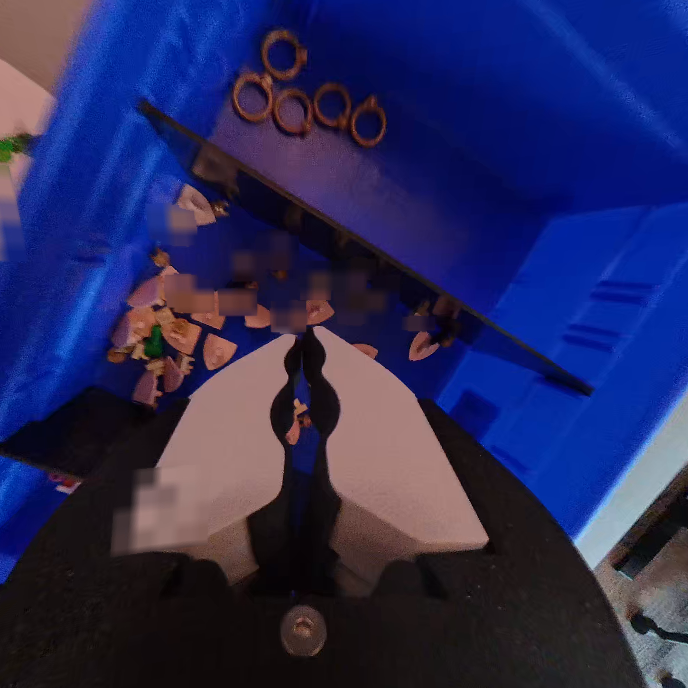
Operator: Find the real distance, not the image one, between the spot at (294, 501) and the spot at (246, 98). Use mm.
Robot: 197 mm
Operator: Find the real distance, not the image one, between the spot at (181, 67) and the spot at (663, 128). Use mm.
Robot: 170 mm
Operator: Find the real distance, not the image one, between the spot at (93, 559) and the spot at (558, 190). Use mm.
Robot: 244 mm
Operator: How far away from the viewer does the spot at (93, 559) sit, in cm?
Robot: 5.5 cm
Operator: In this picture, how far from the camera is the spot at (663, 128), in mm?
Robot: 158 mm
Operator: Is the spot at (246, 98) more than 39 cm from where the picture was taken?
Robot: no
